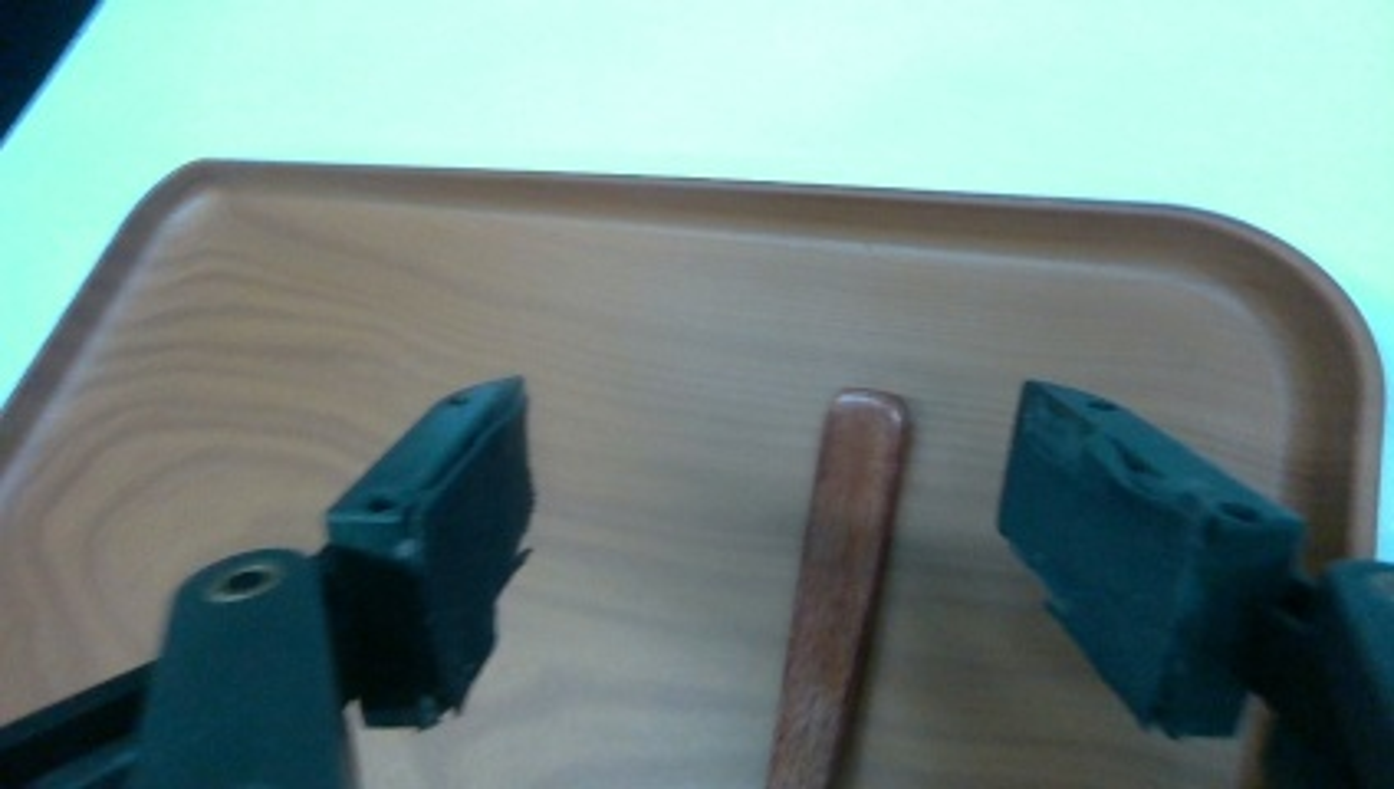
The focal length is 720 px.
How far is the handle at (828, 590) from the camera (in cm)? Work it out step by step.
True span ≈ 1.5 cm
Edge pixels: (798, 585), (879, 599)
Span in pixels = √((879 − 798)² + (599 − 585)²) = 82 px
Distance = focal length × true span / span in pixels = 720 × 1.5 / 82 = 13.2 cm
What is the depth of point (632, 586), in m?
0.15
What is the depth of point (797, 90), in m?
0.20
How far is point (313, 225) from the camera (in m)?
0.25
